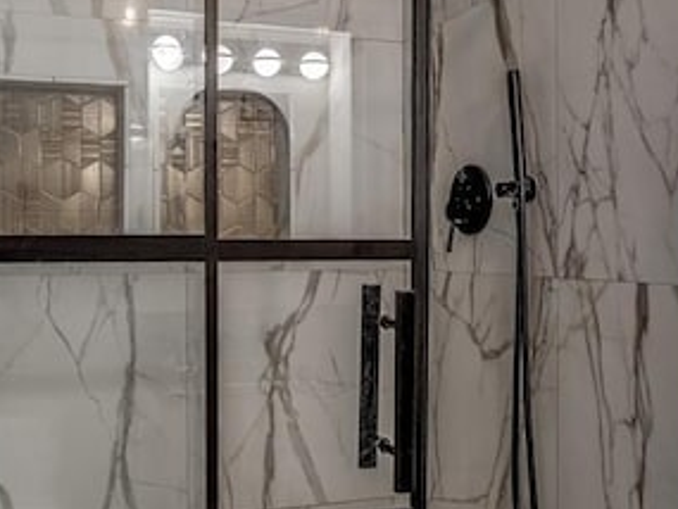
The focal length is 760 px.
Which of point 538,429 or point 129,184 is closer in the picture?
point 129,184

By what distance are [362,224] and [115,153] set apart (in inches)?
18.5

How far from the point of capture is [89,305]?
135cm

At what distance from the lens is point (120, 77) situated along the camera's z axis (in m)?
1.39

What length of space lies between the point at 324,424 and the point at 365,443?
0.13m

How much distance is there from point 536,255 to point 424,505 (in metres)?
0.68

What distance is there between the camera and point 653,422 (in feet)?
4.87

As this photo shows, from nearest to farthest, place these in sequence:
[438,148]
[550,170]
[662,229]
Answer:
[662,229]
[550,170]
[438,148]

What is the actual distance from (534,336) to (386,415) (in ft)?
1.67

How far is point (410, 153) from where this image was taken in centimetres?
140

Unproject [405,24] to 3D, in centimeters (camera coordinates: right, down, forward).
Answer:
(11, -42, 140)

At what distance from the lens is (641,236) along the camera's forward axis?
1520 millimetres

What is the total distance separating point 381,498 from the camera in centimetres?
140

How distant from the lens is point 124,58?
1.38 metres

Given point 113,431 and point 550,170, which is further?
point 550,170

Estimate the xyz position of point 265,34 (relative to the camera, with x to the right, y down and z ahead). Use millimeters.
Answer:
(-155, -450, 1536)

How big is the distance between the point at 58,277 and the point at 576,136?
1104mm

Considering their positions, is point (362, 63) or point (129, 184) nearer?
point (129, 184)

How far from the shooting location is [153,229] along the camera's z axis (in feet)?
4.14

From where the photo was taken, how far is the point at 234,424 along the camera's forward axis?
1546 mm

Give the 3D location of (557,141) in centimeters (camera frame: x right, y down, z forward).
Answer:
(47, -25, 174)

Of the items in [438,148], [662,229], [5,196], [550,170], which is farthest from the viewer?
[438,148]

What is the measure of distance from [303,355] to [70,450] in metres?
0.50
